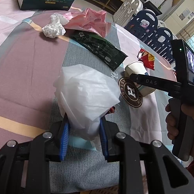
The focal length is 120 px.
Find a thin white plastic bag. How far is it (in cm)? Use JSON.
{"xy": [86, 92], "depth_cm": 9.3}
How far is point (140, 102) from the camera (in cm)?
27.2
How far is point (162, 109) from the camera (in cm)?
31.0
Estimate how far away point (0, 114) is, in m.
0.125
